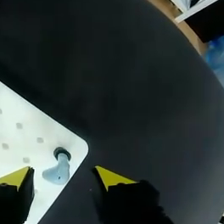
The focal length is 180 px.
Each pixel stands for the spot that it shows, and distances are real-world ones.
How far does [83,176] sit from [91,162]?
0.049ft

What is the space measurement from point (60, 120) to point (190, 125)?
16.7 centimetres

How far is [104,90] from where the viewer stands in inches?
6.51

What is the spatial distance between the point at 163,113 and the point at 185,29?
1.507m

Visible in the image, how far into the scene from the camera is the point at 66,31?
150mm

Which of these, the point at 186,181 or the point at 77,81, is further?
the point at 186,181

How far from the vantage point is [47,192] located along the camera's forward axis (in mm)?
131

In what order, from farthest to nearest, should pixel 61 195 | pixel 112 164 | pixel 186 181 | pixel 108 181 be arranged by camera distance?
pixel 186 181 → pixel 112 164 → pixel 61 195 → pixel 108 181

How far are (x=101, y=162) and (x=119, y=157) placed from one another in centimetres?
1.9

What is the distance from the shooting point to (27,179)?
0.099 m

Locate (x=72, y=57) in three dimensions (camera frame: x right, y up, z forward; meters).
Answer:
(-0.034, 0.049, 0.152)

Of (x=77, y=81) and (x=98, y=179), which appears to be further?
(x=77, y=81)

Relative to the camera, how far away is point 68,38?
5.93 inches

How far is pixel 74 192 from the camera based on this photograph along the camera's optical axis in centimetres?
14.9

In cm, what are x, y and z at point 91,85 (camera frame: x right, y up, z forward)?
(-1.8, 2.4, 16.0)

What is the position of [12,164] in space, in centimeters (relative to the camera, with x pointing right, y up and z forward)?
(-7.5, -4.3, 12.0)

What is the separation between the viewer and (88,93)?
0.158 m

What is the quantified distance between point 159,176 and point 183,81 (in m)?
0.119

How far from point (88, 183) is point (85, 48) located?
12.5cm

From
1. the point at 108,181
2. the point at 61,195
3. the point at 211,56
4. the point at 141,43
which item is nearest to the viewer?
the point at 108,181

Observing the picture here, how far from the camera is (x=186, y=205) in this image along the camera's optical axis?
0.226 m

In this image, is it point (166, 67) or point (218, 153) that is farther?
point (218, 153)

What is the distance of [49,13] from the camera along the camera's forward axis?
0.143m
